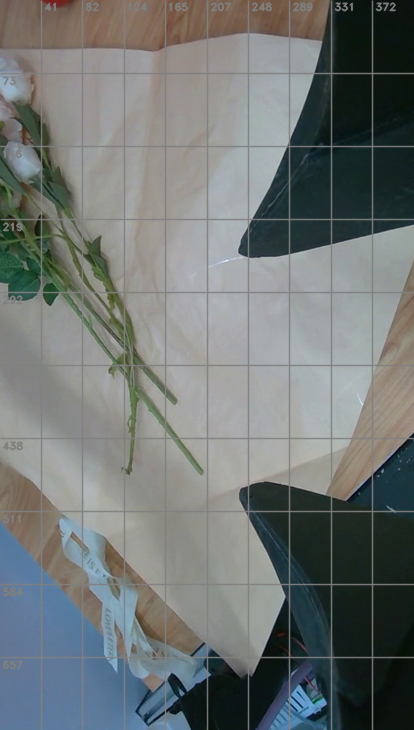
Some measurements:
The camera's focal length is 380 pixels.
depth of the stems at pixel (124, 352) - 43.7 cm
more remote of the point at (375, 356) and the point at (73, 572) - the point at (73, 572)
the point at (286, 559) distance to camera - 9.6 cm
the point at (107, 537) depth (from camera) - 51.2 cm
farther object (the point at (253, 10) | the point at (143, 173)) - the point at (143, 173)
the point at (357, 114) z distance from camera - 6.6 cm
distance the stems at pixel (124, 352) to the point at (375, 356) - 26.2 cm
